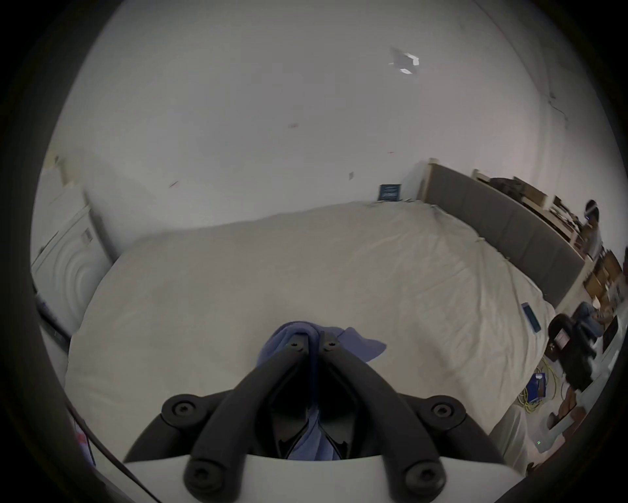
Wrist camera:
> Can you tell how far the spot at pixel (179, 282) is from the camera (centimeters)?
Approximately 54.0cm.
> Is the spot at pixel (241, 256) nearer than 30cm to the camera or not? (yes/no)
No.
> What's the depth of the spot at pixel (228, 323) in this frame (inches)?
Approximately 17.2in.
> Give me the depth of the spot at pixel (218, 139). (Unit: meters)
Approximately 0.699m.
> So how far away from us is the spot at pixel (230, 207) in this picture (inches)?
Approximately 35.9in.
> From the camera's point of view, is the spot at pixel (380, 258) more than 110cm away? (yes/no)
No.
